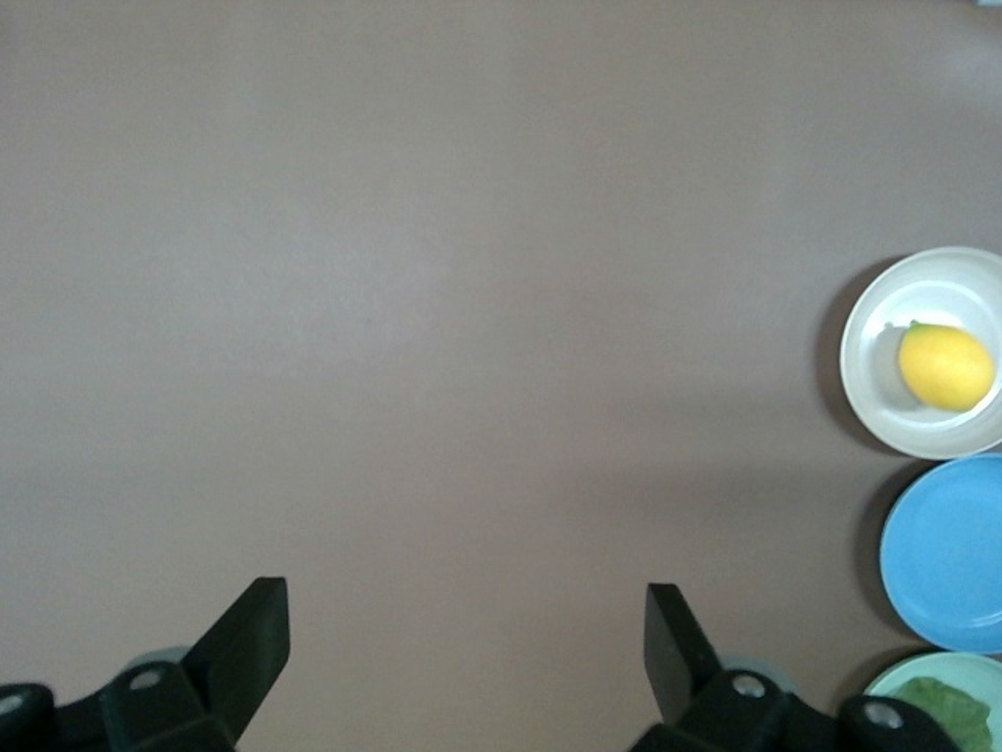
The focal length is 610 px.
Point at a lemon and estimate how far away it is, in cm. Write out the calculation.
Pixel: (947, 368)
Endpoints: (934, 406), (957, 328)
Apparent span = √((957 − 934)² + (406 − 328)²) = 81 px
Physical span ≈ 7.2 cm
Distance from the camera = focal length × physical span / apparent span = 610 × 7.2 / 81 = 54.2 cm
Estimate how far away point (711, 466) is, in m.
0.603
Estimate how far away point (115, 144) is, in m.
0.589
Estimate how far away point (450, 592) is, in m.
0.615
